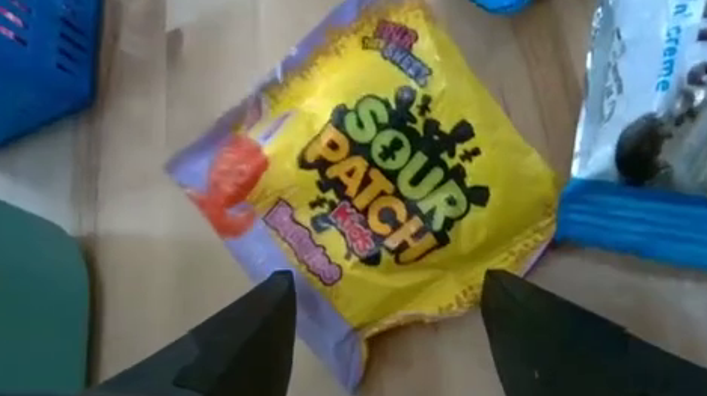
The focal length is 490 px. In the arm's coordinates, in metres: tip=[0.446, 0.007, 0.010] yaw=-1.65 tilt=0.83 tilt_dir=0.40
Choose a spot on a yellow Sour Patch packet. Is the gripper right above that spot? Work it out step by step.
Yellow Sour Patch packet: pixel (380, 194)
Where the gripper would land: (393, 291)
Gap right in the picture ~ 0.001 m
Gap up in the picture ~ 0.021 m
Picture right, in the arm's axes = (cos(yaw), sin(yaw)) = (cos(-1.65), sin(-1.65)) = (-0.079, -0.997)
Picture up, in the arm's axes = (-sin(yaw), cos(yaw)) = (0.997, -0.079)
Move = gap right * picture right + gap up * picture up = 0.001 * (-0.079, -0.997) + 0.021 * (0.997, -0.079) = (0.021, -0.003) m
Target = tip + move = (0.446, 0.007) + (0.021, -0.003) = (0.467, 0.004) m
Length of the move = sqrt(0.021**2 + (-0.003)**2) = 0.021 m
Lined up (within 0.02 m)? 0.021 >= 0.02, so no
